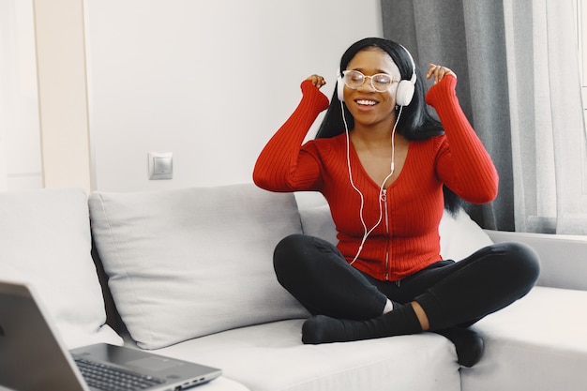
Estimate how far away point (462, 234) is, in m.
2.29
